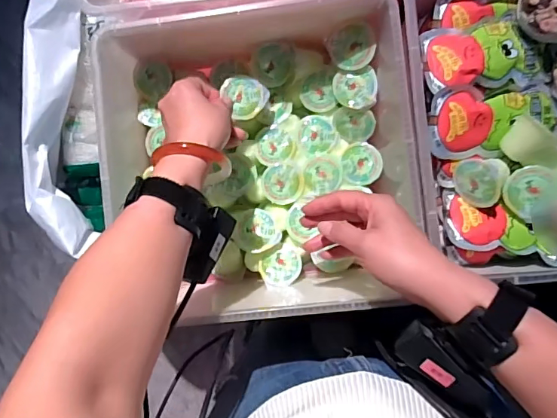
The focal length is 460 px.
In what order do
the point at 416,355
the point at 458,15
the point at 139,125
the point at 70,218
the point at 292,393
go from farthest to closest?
the point at 70,218
the point at 139,125
the point at 458,15
the point at 292,393
the point at 416,355

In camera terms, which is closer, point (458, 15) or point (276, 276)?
point (458, 15)

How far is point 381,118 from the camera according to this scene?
0.52 meters

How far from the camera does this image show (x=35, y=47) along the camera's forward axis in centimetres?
64.3

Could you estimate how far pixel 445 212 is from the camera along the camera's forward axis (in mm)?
458

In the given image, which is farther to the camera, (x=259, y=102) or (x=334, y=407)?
(x=259, y=102)

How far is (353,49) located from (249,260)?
0.862ft

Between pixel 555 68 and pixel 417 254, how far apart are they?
0.25 m

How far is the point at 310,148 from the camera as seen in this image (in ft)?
1.76

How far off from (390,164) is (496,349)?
0.791ft

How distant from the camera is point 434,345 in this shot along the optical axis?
14.20 inches

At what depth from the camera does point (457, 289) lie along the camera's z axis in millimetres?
333

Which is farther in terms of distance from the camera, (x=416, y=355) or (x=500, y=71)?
(x=500, y=71)

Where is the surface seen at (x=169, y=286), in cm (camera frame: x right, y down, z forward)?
(-7.9, 5.6, 33.2)

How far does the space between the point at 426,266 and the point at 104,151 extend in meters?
0.31

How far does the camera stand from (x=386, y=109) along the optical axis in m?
0.51

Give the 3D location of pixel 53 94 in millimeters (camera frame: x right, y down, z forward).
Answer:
(-328, -168, 646)

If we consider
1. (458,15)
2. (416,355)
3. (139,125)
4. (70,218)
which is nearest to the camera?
(416,355)

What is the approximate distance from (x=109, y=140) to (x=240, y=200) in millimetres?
185

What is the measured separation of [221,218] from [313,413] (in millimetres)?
178

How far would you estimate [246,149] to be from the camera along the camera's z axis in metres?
0.54

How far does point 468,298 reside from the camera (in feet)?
1.08

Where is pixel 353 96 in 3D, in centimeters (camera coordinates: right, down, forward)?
(8.2, -12.4, 50.2)
